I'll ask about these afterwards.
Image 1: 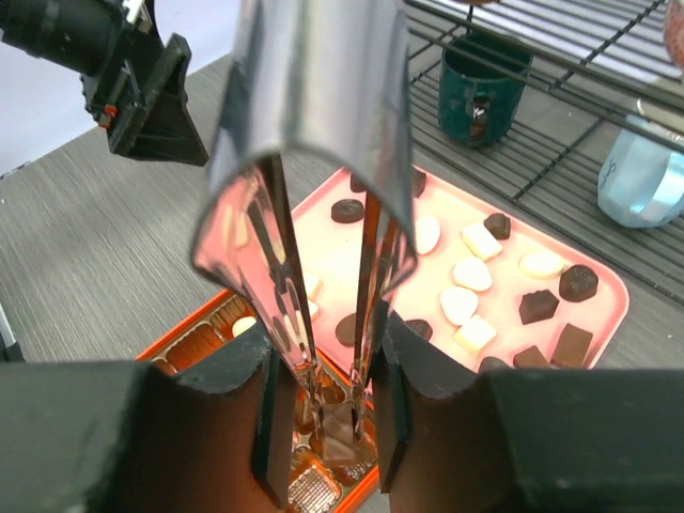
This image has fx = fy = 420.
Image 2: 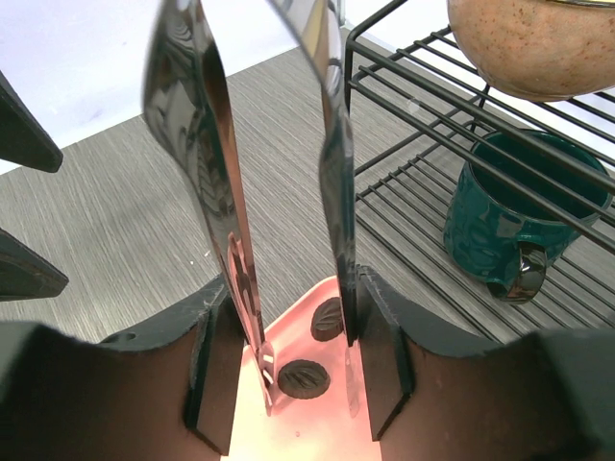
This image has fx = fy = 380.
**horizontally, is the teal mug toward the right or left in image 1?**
right

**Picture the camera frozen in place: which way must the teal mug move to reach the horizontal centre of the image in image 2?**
left

